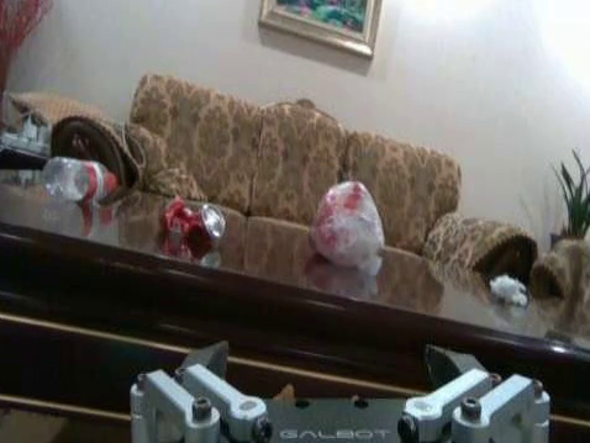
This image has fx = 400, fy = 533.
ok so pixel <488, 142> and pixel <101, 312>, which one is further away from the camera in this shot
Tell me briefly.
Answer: That's pixel <488, 142>.
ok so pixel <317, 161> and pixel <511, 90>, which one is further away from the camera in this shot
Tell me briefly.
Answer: That's pixel <511, 90>.
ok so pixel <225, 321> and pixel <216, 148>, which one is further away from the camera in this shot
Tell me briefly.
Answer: That's pixel <216, 148>.
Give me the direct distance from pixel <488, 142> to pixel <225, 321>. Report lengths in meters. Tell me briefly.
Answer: Close to 2.9 m.
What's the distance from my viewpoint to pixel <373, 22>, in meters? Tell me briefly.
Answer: Maybe 2.8 m.
